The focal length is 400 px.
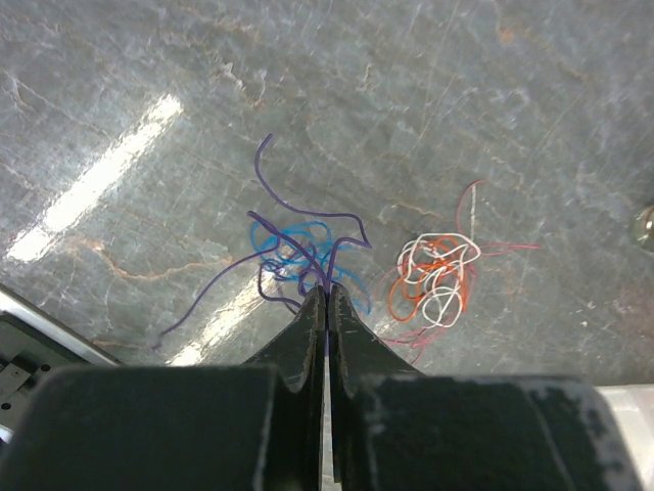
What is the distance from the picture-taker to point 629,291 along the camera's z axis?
0.501 meters

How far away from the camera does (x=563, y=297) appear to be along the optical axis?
18.36 inches

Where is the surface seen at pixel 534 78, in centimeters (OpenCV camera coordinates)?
(19.2, -16.0, 37.9)

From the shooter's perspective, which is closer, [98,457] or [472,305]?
[98,457]

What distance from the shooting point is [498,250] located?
1.370ft

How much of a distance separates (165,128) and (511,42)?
310 mm

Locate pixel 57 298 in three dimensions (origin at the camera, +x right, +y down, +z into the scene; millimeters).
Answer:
(-208, 39, 299)

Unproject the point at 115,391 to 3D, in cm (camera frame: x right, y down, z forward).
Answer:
(-1.8, 1.2, 3.3)

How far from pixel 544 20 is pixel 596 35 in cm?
6.6

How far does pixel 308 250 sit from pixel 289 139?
0.095m

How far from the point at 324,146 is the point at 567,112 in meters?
0.259

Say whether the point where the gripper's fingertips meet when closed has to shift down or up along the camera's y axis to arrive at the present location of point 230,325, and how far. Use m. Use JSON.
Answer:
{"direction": "down", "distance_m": 0.049}

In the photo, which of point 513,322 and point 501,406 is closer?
point 501,406

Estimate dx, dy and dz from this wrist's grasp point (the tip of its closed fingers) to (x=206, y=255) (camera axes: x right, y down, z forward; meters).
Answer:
(-0.101, -0.012, 0.176)

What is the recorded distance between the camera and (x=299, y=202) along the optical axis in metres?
0.338

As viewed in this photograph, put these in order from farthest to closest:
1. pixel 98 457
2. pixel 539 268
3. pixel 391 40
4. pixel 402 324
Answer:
pixel 539 268 → pixel 402 324 → pixel 391 40 → pixel 98 457

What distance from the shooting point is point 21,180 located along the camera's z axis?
10.76 inches

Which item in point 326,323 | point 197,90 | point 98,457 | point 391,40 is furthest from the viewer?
point 391,40

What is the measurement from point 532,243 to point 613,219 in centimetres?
11.7

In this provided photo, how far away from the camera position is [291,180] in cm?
33.2

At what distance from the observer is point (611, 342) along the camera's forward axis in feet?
1.692

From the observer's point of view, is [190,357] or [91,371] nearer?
[91,371]

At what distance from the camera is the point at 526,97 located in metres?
0.381

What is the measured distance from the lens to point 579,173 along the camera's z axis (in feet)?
1.398

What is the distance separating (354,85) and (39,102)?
0.226 meters

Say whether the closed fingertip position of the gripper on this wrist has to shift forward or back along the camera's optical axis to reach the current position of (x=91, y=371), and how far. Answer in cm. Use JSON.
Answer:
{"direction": "back", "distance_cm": 11.5}

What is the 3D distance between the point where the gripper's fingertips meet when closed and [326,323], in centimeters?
3.5
